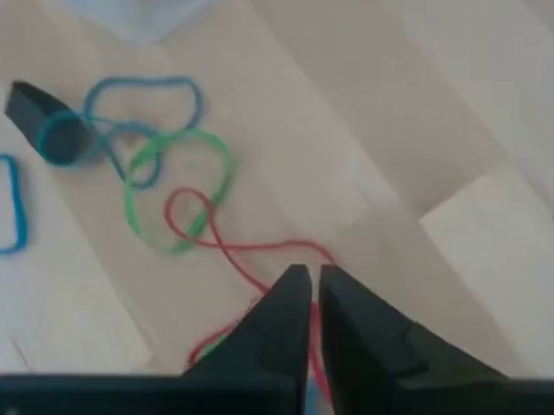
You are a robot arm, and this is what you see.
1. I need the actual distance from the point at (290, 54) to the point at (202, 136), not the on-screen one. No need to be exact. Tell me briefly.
Just about 2 inches.
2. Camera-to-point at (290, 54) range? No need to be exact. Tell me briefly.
That's 9 inches.
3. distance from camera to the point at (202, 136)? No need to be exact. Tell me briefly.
Estimated at 9 inches.
